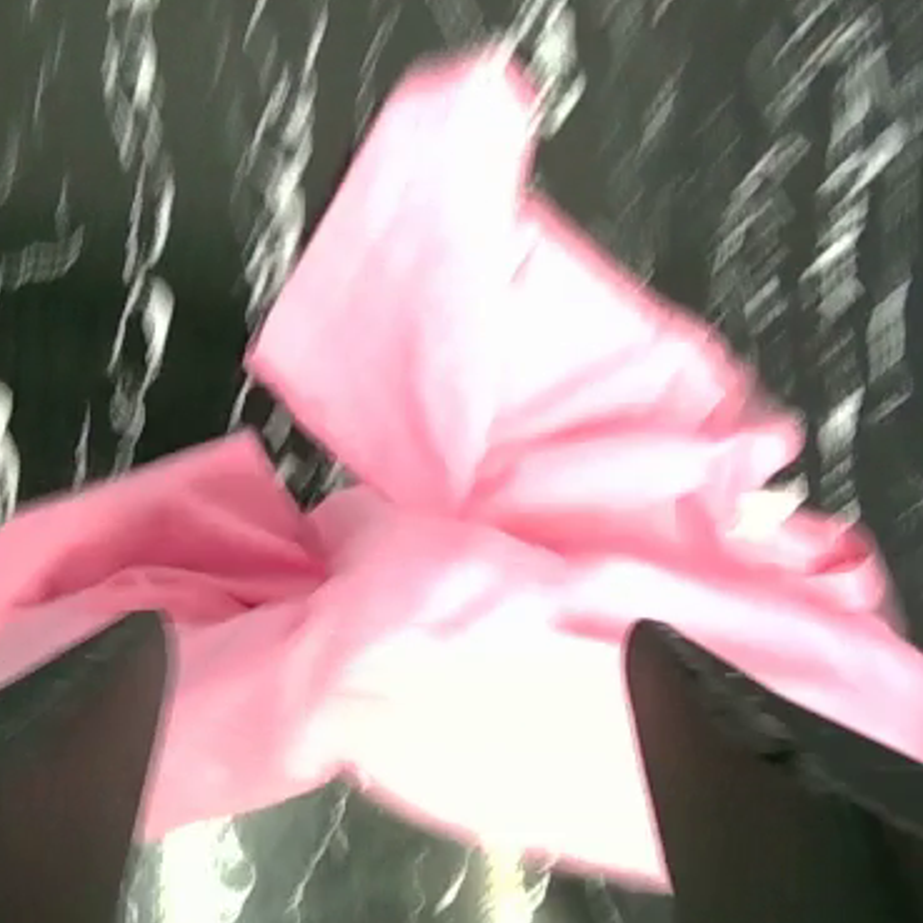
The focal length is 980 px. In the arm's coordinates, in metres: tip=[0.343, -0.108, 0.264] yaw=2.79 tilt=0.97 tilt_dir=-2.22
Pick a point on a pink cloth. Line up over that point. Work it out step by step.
Pink cloth: pixel (559, 446)
Where the gripper would land: (142, 586)
Error right in the picture ≈ 0.179 m
Error up in the picture ≈ 0.064 m
Picture right, in the arm's axes = (cos(yaw), sin(yaw)) = (cos(2.79), sin(2.79)) = (-0.939, 0.344)
Picture up, in the arm's axes = (-sin(yaw), cos(yaw)) = (-0.344, -0.939)
Move = error right * picture right + error up * picture up = 0.179 * (-0.939, 0.344) + 0.064 * (-0.344, -0.939) = (-0.190, 0.001) m
Target = tip + move = (0.343, -0.108) + (-0.190, 0.001) = (0.153, -0.107) m
Length of the move = sqrt((-0.190)^2 + 0.001^2) = 0.190 m
Lined up already (within 0.02 m)? 0.190 >= 0.02, so no
